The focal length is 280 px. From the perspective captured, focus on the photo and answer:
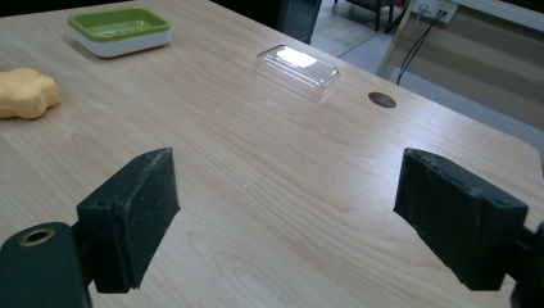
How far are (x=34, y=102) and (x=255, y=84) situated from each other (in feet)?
0.903

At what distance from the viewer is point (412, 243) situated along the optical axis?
274mm

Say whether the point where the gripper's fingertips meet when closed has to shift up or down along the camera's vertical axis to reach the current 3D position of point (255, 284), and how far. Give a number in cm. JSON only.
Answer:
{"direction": "down", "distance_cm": 9.6}

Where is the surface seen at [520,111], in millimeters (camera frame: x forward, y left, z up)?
(1062, -954, 164)

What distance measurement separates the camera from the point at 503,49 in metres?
1.001

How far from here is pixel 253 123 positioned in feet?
1.193

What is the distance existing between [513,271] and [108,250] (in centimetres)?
9.5

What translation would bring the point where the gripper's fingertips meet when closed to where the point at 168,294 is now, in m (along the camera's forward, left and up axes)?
(0.089, 0.083, -0.096)

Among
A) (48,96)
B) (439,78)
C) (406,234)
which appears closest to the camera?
(406,234)

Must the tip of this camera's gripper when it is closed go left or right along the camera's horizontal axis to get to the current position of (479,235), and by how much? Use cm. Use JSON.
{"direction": "right", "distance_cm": 4.2}

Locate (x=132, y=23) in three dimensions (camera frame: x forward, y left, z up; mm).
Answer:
(481, 241, 226)

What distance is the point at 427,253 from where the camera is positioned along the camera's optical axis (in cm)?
27.0

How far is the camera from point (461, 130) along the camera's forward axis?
44.9 cm

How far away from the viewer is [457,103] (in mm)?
1147

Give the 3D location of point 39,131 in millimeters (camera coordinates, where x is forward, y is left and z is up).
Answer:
(290, 243, 23)

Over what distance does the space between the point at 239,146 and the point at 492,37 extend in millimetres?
1151

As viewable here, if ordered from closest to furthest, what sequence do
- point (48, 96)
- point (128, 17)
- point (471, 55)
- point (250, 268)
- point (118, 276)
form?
point (118, 276) < point (250, 268) < point (48, 96) < point (128, 17) < point (471, 55)

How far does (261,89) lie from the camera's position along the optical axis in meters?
0.429

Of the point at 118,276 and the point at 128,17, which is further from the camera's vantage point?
the point at 128,17

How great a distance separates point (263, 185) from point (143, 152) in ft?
0.433

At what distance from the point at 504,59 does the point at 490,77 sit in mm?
71

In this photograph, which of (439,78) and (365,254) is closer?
(365,254)

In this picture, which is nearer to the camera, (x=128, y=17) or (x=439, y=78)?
(x=128, y=17)

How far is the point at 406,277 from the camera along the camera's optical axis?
24.7 cm

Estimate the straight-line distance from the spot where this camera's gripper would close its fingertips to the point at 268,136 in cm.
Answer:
24.1

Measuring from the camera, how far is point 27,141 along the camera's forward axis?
0.278 m

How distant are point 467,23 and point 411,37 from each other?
0.621ft
